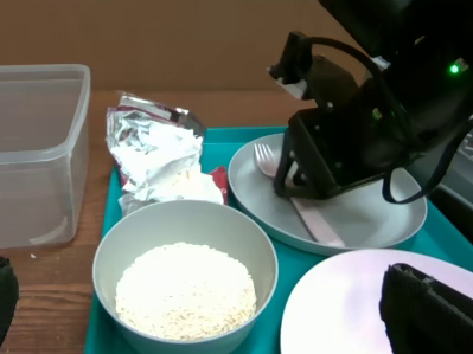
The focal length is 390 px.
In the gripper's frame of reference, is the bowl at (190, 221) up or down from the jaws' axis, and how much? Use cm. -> down 11.7
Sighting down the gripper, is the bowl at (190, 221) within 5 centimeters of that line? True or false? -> False.
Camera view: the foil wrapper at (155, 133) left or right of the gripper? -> left
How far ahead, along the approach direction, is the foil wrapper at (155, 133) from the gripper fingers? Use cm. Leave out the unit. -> 28.2
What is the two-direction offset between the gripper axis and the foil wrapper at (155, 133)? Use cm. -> left 4.6, then down 9.0
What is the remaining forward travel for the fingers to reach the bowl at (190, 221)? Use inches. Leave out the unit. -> 6.8
